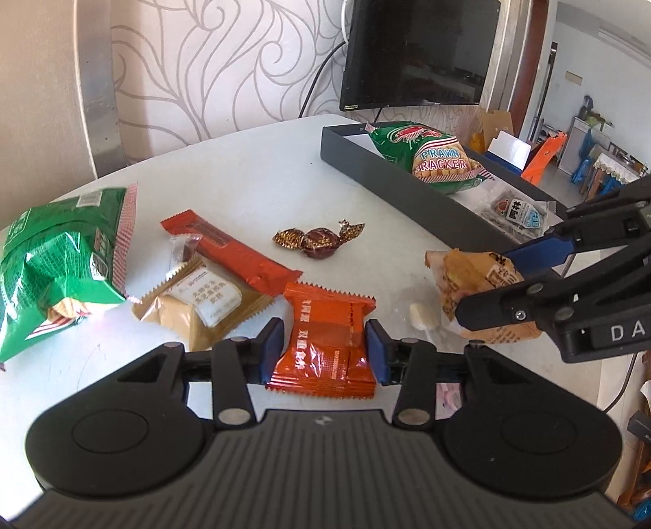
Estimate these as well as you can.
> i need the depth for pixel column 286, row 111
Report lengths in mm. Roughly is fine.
609 mm
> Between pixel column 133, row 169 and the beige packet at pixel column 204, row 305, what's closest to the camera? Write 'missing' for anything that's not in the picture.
the beige packet at pixel column 204, row 305
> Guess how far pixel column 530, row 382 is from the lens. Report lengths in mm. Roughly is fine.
64 mm
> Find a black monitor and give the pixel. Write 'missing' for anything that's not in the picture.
column 419, row 53
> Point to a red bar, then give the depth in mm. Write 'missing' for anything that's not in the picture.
column 232, row 252, 205 mm
